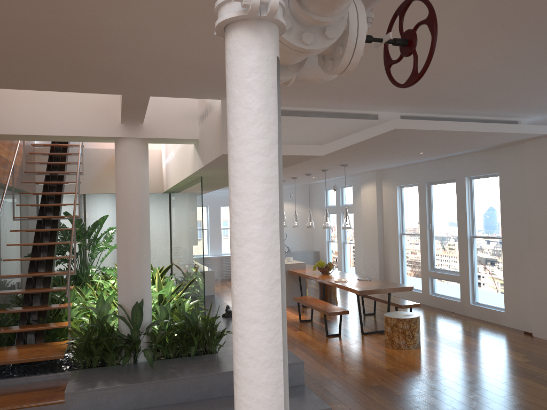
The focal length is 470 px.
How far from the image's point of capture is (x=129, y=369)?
4419 millimetres

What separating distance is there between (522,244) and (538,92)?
143 inches

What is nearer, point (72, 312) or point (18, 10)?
point (18, 10)

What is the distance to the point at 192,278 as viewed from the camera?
21.4 ft

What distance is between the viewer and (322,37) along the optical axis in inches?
45.6

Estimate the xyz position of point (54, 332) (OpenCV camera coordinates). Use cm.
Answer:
(-242, 142, 525)

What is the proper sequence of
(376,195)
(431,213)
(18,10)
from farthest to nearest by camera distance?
(376,195)
(431,213)
(18,10)

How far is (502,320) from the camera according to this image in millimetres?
7241

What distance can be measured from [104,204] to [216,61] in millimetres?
6486

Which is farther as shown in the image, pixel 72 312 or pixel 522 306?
pixel 522 306

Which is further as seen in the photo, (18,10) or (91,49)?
(91,49)

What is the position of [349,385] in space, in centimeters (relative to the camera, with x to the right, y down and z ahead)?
(78, 185, 487)

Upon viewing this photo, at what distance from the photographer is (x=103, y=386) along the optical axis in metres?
3.96

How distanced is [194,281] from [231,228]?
558 centimetres

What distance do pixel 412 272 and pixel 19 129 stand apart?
7.60m

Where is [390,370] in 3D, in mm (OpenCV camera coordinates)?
(1306, 1851, 5302)

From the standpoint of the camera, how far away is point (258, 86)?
87 centimetres

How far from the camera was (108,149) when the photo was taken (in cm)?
867

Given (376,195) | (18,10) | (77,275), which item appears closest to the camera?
(18,10)

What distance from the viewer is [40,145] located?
747 cm

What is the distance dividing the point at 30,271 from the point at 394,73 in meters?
4.67

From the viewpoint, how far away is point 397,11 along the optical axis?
146 centimetres

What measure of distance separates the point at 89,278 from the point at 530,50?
655 centimetres
